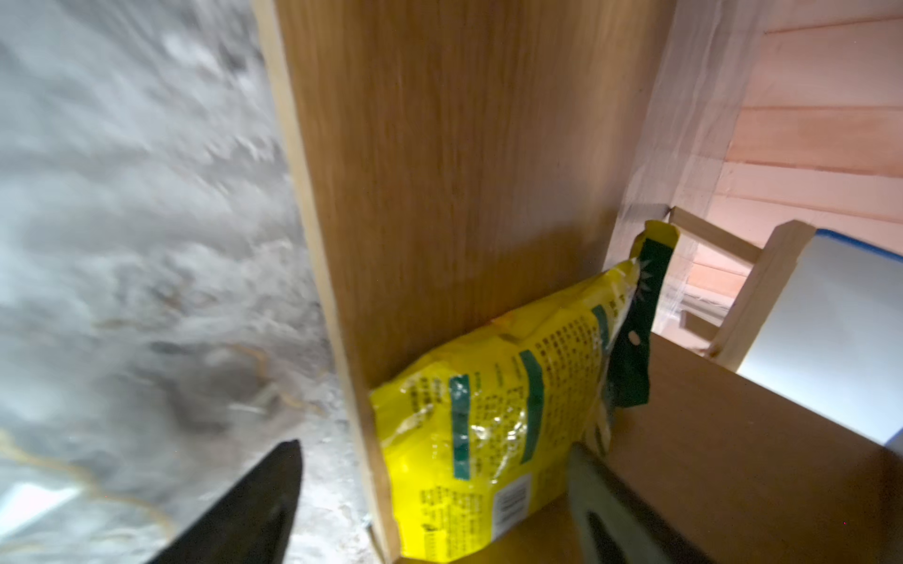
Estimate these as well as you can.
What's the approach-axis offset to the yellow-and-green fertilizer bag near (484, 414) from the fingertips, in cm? About 0.7 cm.
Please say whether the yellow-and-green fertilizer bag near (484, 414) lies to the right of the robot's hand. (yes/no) Yes.
